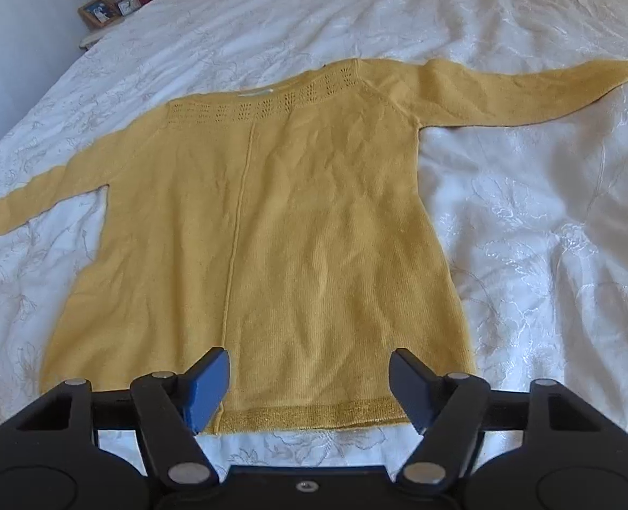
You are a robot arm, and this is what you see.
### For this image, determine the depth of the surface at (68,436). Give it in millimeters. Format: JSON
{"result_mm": 59}

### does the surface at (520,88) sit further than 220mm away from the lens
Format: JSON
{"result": true}

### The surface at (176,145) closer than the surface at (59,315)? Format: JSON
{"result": false}

